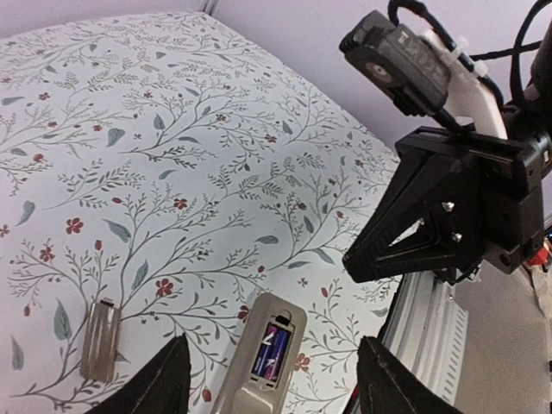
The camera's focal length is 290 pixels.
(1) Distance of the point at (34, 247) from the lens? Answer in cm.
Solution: ~18.4 cm
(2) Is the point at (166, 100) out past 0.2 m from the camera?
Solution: yes
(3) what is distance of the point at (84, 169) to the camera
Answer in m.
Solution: ~0.248 m
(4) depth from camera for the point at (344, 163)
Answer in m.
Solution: ~0.453 m
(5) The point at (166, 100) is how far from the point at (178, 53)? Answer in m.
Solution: ~0.157 m
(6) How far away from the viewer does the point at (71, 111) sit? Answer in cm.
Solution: ~28.1 cm
